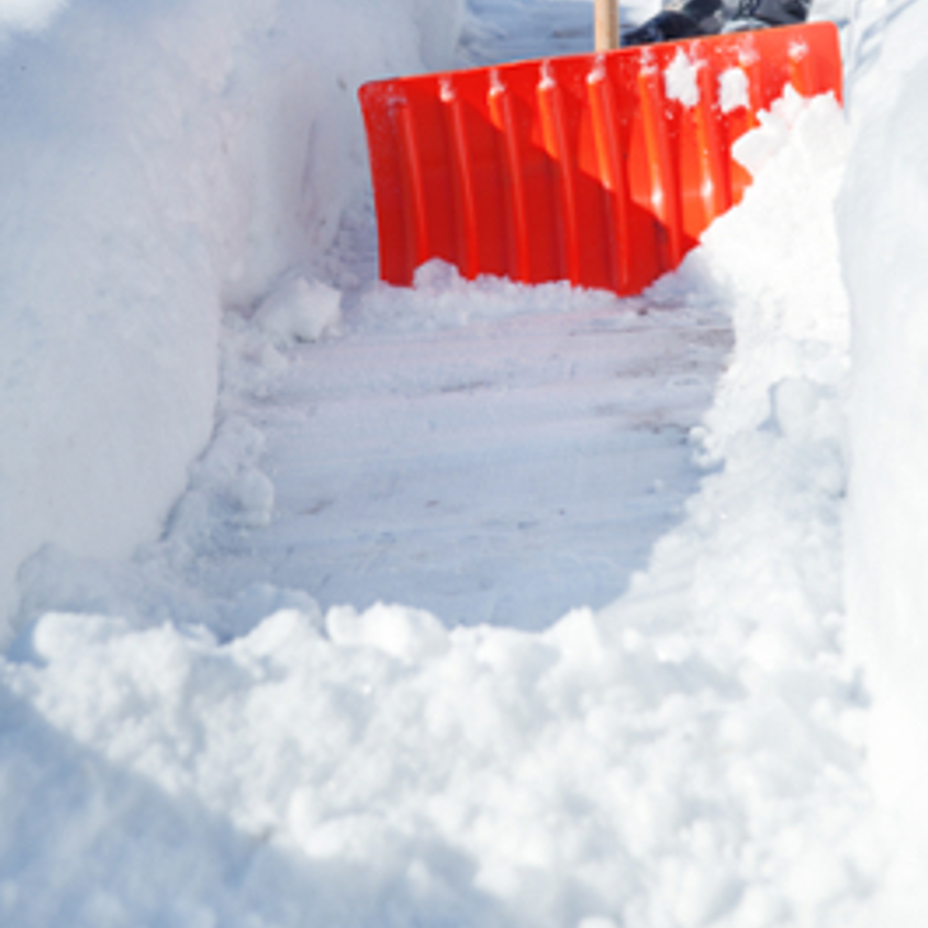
> Say which is more distant from the camera: the black boot at x=681, y=19 or the snow shovel at x=576, y=127.
A: the snow shovel
B: the black boot
B
> So how far is the black boot at x=681, y=19 from the snow shovel at x=576, y=127?
A: 0.2 meters
B: 0.5 meters
B
